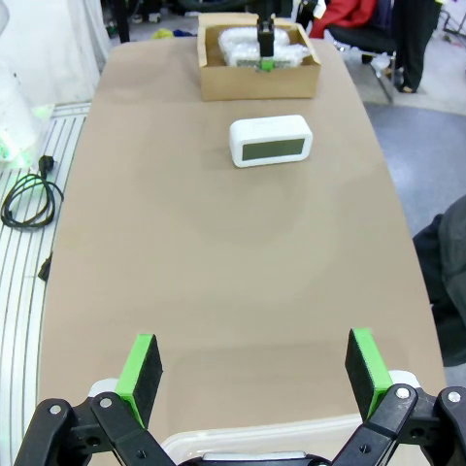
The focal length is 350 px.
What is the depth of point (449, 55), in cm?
261.5
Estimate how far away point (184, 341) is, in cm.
46.5
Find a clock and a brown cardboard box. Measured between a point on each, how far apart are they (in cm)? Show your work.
Clock: pixel (274, 140), depth ≈ 56.7 cm
Brown cardboard box: pixel (222, 83), depth ≈ 65.9 cm
Offset in the image plane ≈ 17.6 cm
Depth offset = 65.9 - 56.7 = 9.2 cm
Total distance = √(offset in the image plane² + depth offset²) = √(17.6² + 9.2²) = 19.9 cm
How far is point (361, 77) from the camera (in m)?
2.229
